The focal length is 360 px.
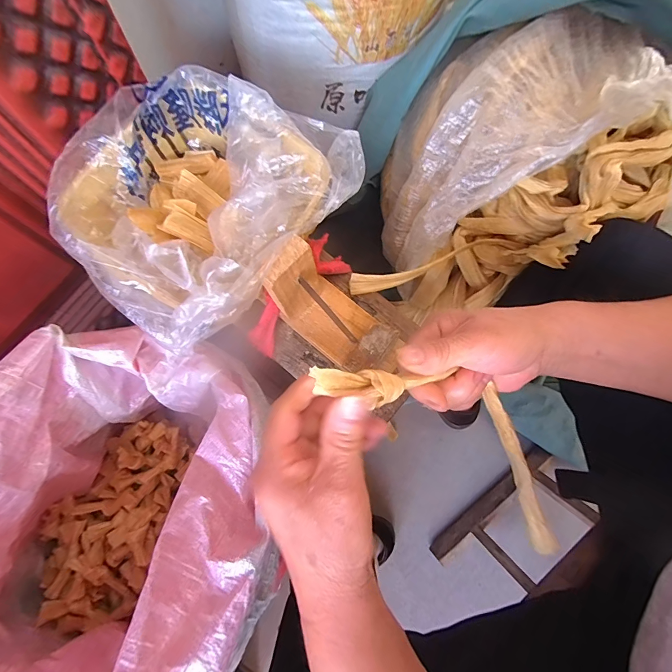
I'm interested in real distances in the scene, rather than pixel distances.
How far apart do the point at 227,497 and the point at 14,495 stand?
0.20 m

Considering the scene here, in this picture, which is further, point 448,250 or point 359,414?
point 448,250

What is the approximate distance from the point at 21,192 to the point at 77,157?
0.09 metres

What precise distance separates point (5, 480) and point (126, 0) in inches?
22.07

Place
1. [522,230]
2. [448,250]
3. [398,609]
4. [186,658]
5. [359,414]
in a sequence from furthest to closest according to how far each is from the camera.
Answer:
[398,609] > [448,250] > [522,230] > [186,658] > [359,414]

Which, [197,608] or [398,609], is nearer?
[197,608]

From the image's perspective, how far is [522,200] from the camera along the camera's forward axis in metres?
0.38

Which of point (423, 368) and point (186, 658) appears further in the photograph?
point (186, 658)

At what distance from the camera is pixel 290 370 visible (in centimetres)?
37.5

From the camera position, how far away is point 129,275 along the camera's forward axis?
282mm

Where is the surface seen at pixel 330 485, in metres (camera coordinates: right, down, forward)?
(-0.003, 0.080, 0.194)

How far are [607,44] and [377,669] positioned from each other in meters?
0.55

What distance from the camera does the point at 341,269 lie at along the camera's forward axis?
39.0 cm

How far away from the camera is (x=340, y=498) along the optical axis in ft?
0.64

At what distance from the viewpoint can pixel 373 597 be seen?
0.674ft

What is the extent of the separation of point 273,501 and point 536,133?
394mm

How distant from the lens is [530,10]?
1.250ft

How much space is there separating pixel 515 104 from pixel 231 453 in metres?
0.43

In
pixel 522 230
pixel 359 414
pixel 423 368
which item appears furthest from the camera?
pixel 522 230

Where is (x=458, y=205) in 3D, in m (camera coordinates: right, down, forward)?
(0.131, -0.138, 0.386)

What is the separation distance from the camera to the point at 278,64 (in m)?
0.48

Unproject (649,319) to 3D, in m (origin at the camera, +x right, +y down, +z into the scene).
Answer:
(0.230, -0.012, 0.266)

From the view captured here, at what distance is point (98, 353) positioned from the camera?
1.152 feet
